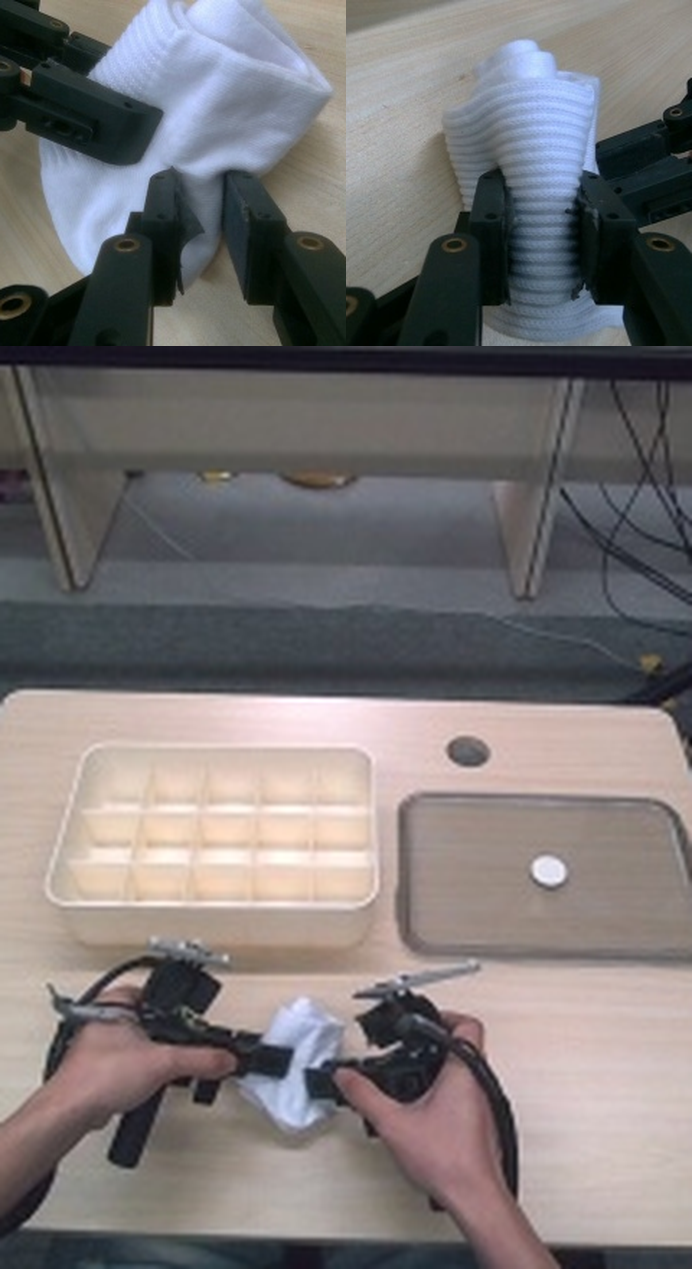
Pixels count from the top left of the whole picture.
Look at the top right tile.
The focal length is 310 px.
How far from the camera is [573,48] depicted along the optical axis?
190 mm

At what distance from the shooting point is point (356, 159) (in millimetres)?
107

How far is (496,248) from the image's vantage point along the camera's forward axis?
7.2cm

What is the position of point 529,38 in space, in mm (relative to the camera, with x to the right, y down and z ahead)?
(6, -74, 172)

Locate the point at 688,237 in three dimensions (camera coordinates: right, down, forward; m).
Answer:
(0.104, 0.039, 0.193)

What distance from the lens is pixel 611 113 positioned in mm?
190

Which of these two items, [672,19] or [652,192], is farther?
[672,19]

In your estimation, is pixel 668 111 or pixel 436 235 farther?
pixel 668 111

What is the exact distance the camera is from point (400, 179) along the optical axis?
0.372ft

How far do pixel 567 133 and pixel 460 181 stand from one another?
0.049m

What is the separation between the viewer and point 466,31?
0.493 feet

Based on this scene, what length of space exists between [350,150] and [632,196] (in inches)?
3.94

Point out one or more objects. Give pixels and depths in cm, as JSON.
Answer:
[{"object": "ribbed cuff", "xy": [542, 179], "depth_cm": 8.6}]

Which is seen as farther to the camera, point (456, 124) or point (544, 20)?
point (544, 20)

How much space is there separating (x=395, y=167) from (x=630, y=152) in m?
0.094

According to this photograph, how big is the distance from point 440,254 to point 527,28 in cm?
14.8

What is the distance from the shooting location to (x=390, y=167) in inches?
4.43

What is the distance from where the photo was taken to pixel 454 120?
97 mm
